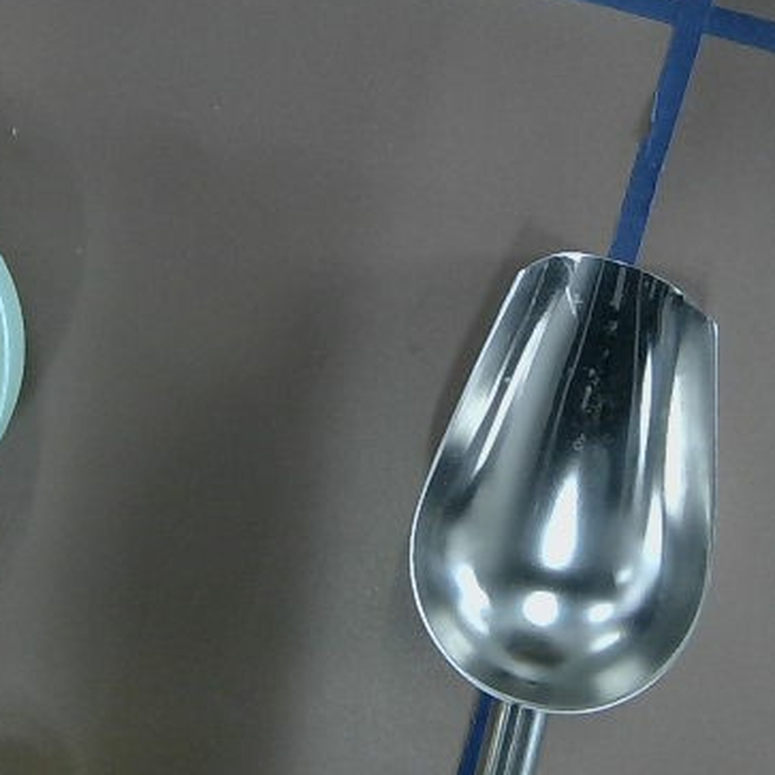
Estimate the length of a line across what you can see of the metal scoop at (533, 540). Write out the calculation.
Actual size ≈ 9.9 cm
Edges: (413, 534), (708, 549)
Apparent size = sqrt((708 - 413)^2 + (549 - 534)^2) = 295 px
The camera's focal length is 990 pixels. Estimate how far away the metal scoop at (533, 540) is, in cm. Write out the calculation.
Distance = focal length * actual size / apparent size = 990 * 9.9 / 295 = 33.2 cm
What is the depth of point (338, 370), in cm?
35.4
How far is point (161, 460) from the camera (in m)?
0.356
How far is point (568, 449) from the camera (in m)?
0.328
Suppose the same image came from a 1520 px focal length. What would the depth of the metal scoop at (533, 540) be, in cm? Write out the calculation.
Distance = focal length * actual size / apparent size = 1520 * 9.9 / 295 = 51.0 cm
